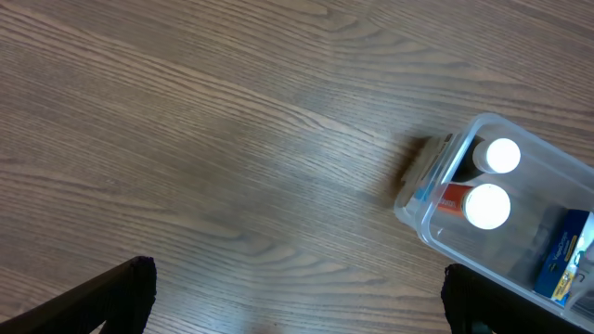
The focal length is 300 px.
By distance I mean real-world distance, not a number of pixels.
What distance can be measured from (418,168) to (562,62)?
9.24 inches

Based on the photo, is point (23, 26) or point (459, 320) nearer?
point (459, 320)

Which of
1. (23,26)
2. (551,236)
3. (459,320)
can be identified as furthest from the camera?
(551,236)

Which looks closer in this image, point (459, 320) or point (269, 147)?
point (459, 320)

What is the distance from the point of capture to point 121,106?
1.119 feet

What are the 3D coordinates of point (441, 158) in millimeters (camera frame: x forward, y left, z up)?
(276, -131, 9)

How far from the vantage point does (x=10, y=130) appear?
33.4cm

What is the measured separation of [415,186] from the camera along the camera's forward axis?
32.9 cm

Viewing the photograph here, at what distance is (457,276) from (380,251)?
28.7 centimetres

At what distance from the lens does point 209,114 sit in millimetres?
347

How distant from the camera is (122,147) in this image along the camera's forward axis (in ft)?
1.121

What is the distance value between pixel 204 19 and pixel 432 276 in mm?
408

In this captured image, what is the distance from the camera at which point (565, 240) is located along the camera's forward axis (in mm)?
357

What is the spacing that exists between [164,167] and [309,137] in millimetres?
170

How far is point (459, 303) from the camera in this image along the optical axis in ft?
0.281

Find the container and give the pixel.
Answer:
[436,218]

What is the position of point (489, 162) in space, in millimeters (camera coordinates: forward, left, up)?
(247, -158, 4)

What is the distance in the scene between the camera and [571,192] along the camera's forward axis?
0.377m
